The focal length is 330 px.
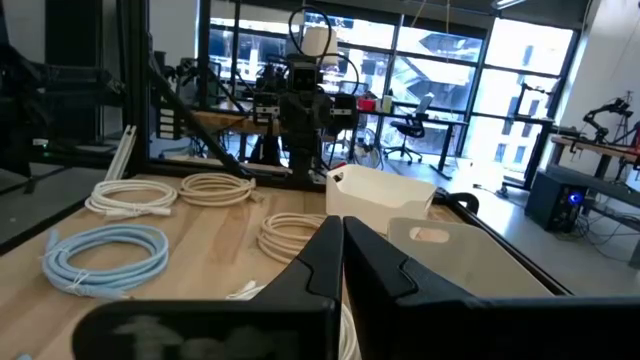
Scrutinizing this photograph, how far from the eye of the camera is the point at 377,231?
1.934ft

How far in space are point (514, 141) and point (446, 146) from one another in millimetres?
938

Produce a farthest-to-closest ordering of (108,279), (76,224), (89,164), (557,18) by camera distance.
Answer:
(557,18) → (89,164) → (76,224) → (108,279)

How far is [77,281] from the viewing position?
0.35 metres

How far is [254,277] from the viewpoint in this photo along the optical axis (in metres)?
0.42

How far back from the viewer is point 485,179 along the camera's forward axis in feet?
13.80

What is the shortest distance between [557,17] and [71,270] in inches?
206.07

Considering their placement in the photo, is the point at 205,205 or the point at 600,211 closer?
the point at 205,205

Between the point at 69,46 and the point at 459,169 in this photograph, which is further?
the point at 459,169

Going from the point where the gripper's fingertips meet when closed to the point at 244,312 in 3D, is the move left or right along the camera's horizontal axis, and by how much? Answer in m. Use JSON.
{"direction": "left", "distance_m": 0.018}

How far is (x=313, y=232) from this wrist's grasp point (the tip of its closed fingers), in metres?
0.47

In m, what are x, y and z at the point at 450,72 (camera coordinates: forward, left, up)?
(4.197, -1.705, 1.381)

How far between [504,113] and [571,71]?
0.86 metres

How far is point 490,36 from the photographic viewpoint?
406.7 cm

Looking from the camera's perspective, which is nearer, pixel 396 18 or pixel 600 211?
pixel 600 211

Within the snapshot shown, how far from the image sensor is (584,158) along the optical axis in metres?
3.39

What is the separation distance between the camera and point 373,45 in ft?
13.62

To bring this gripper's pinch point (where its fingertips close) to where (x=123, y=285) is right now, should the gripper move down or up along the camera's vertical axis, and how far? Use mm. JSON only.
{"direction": "down", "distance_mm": 101}

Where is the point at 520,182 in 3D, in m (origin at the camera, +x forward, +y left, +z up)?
(4.061, -2.533, -0.040)

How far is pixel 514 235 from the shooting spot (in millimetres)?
2905

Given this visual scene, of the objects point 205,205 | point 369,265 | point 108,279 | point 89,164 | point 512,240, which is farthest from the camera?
point 512,240

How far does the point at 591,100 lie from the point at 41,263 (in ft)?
15.79

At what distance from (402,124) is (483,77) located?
124.9 cm

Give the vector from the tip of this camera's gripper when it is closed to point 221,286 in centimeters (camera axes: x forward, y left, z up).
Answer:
(28.7, 12.9, -11.2)

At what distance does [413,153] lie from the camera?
418.5cm

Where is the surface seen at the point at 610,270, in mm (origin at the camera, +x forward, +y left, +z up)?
(2488, -2250, -703)

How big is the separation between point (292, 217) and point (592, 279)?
2.72m
